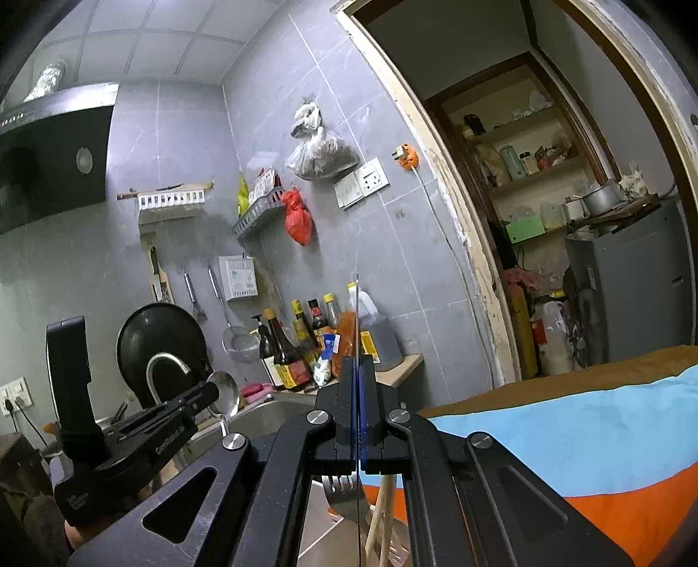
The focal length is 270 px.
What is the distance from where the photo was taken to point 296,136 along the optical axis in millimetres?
703

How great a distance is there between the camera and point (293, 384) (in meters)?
0.77

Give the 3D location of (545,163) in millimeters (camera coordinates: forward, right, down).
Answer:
(1276, 1296, -874)

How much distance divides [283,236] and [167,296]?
0.48 metres

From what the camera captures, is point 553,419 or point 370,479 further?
point 370,479

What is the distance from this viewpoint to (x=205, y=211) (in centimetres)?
91.3

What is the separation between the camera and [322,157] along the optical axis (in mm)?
663

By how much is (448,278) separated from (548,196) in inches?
57.64

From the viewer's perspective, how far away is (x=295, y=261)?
0.96m

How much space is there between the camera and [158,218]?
2.385 ft

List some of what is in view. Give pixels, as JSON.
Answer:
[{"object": "flat steel utensil handle", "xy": [357, 305]}]

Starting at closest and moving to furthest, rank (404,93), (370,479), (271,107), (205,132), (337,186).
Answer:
(370,479) < (404,93) < (337,186) < (271,107) < (205,132)

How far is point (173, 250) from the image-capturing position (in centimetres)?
79.1

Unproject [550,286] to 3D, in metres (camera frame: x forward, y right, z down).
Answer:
(1.382, 1.293, -0.050)

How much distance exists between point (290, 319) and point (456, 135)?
164.8cm

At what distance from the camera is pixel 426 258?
2.158ft

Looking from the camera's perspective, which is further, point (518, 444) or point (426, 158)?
point (426, 158)

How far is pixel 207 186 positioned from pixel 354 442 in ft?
3.29
